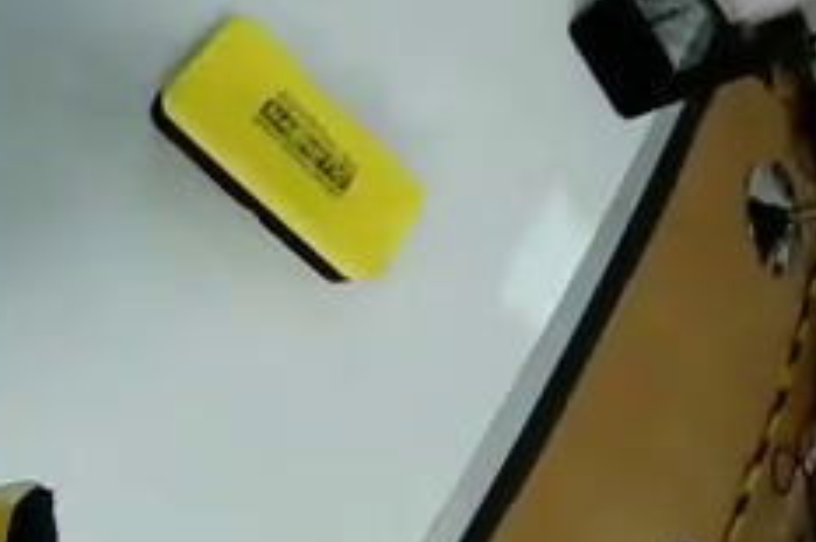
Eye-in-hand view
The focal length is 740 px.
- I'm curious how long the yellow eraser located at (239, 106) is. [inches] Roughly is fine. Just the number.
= 4
